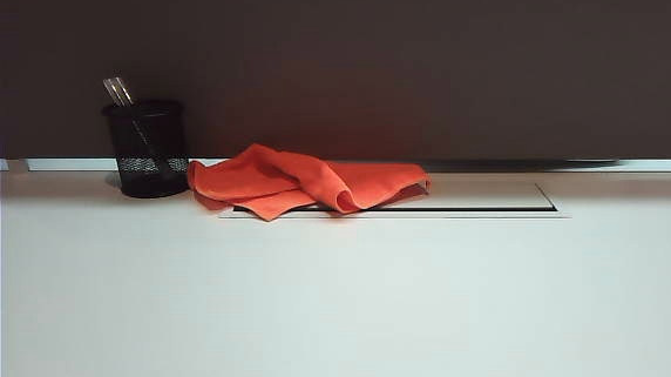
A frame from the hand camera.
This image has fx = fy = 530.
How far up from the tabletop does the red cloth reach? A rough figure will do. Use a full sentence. The red cloth rises 4 centimeters from the tabletop.
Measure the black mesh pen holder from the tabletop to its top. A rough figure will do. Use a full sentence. The black mesh pen holder stands 10 centimeters high.
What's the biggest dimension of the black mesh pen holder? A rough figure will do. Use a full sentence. The longest side of the black mesh pen holder is approximately 11 centimeters.
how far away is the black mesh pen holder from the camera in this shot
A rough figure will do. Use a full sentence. In this image, the depth of the black mesh pen holder is roughly 62 centimeters.
